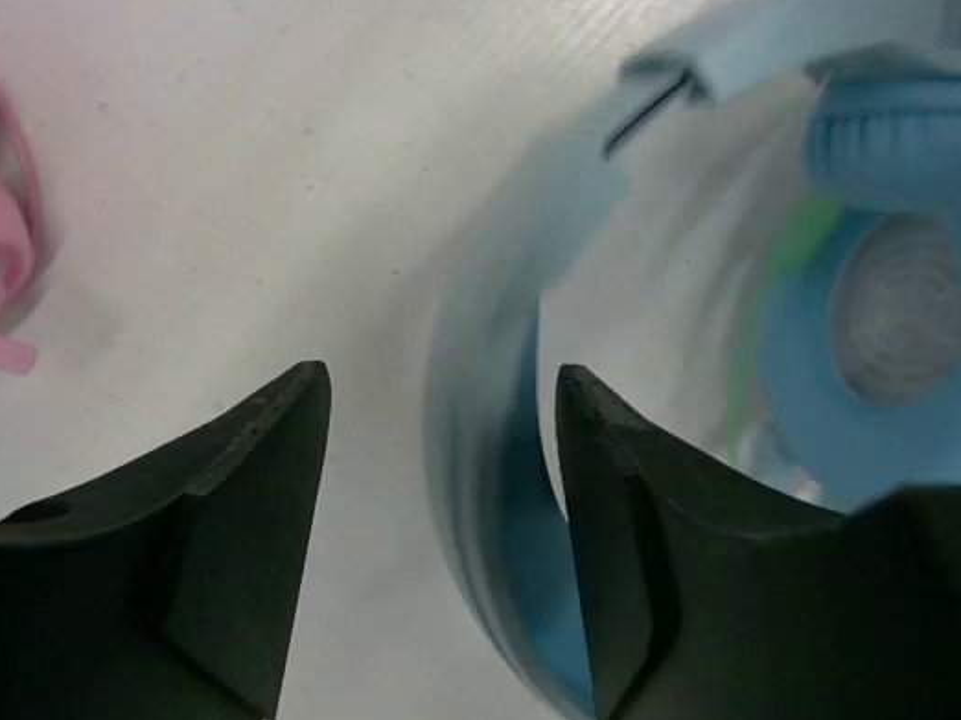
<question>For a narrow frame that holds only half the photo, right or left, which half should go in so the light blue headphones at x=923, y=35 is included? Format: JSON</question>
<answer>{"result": "right"}</answer>
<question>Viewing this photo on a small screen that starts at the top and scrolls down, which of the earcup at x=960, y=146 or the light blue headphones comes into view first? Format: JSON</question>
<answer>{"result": "the light blue headphones"}</answer>
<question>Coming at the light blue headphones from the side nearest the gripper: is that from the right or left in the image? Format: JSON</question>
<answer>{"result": "left"}</answer>
